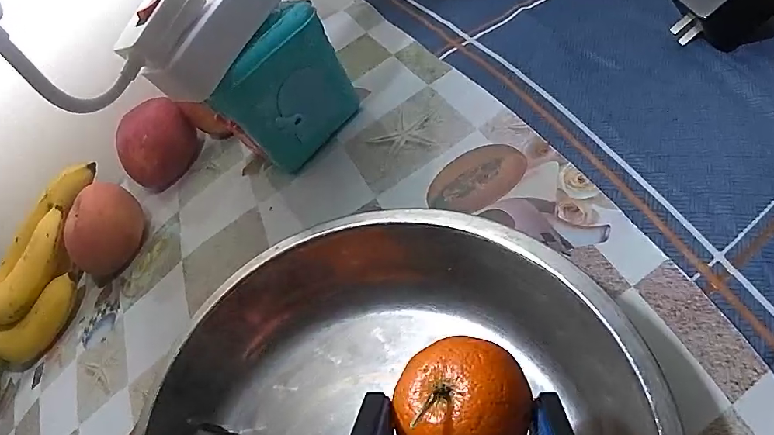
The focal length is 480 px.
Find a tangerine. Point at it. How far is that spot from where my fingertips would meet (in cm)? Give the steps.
Where the fingertips would meet: pixel (460, 415), depth ≈ 12.9 cm
Tangerine: pixel (463, 407), depth ≈ 10.6 cm
Ahead = object depth - fingertip depth = 10.6 - 12.9 = -2.3 cm
Right of the fingertips ≈ 0.0 cm
Down from the fingertips ≈ -0.8 cm
Total distance = √(ahead² + right² + down²) = √((-2.3)² + 0.0² + (-0.8)²) = 2.4 cm
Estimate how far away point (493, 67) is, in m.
0.272
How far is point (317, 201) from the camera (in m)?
0.262
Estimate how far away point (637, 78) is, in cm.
23.3
